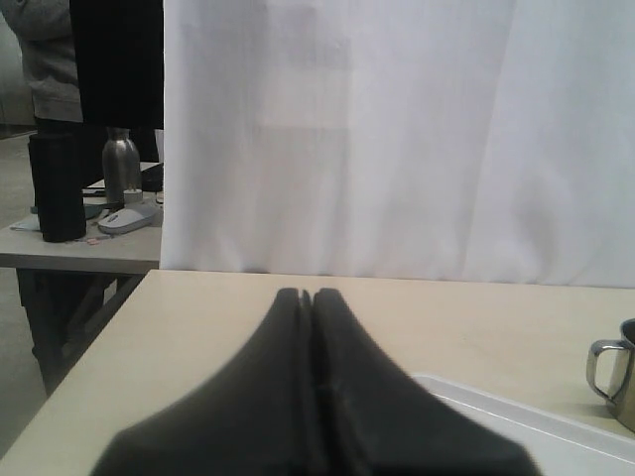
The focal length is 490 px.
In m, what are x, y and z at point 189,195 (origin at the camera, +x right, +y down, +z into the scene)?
(-0.177, -0.027, 0.680)

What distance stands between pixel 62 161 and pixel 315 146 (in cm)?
45.7

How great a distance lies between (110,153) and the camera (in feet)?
3.424

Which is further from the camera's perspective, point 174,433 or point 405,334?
point 405,334

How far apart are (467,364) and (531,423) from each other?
0.099 metres

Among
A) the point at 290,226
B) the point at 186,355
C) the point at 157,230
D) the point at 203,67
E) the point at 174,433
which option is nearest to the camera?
the point at 174,433

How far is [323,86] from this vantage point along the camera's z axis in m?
0.622

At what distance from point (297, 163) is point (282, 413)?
23.62 inches

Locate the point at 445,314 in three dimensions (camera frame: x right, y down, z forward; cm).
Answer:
(16.4, 12.5, 61.9)

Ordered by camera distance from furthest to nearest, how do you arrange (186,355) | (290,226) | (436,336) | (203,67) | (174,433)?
1. (290,226)
2. (203,67)
3. (436,336)
4. (186,355)
5. (174,433)

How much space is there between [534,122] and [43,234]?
795 millimetres

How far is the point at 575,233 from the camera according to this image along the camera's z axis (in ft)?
2.206

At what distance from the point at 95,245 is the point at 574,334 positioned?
742 mm

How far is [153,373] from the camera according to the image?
490 millimetres

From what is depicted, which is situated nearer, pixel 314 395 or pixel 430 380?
pixel 314 395

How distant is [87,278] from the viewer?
93.0cm

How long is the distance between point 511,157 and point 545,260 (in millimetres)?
162

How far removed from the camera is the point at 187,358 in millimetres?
515

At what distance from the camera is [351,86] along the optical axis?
0.620 meters

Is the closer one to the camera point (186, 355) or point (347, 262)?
point (186, 355)

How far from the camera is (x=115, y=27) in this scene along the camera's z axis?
2.798ft

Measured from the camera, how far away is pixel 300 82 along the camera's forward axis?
2.040 feet

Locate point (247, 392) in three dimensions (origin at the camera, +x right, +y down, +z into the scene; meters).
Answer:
(-0.010, 0.025, 0.070)
